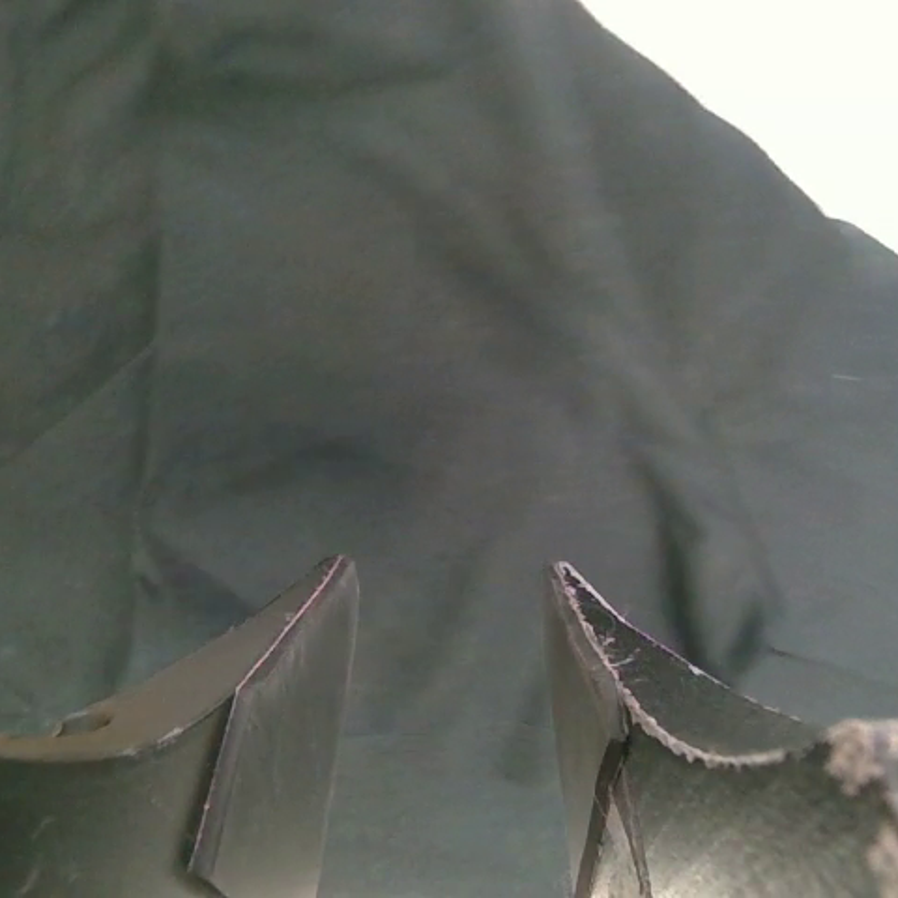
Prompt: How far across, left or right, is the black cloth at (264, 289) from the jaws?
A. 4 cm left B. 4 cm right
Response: A

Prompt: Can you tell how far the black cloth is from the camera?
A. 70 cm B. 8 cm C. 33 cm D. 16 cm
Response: D

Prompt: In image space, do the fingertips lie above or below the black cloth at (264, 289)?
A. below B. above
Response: A

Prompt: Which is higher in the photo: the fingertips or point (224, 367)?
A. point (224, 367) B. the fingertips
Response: A

